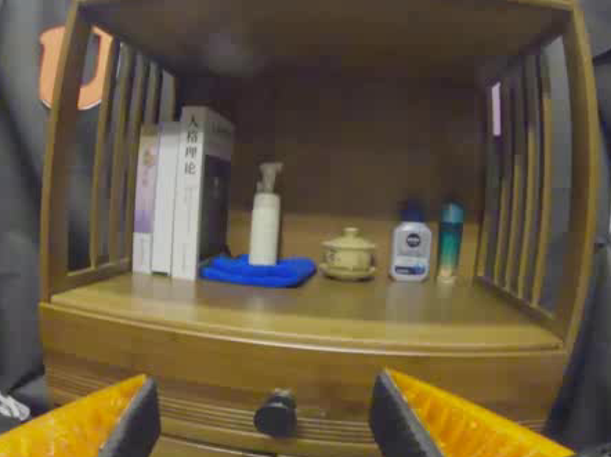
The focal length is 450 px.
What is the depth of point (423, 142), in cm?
67.9
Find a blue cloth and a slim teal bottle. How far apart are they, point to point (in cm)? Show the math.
Blue cloth: pixel (274, 276), depth ≈ 58.9 cm
Slim teal bottle: pixel (452, 210), depth ≈ 64.3 cm
Offset in the image plane ≈ 29.4 cm
Depth offset = 64.3 - 58.9 = 5.4 cm
Total distance = sqrt(offset in the image plane^2 + depth offset^2) = sqrt(29.4^2 + 5.4^2) = 29.9 cm
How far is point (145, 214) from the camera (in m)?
0.604
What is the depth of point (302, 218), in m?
0.718
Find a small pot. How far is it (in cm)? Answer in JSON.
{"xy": [347, 265], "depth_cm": 63.2}
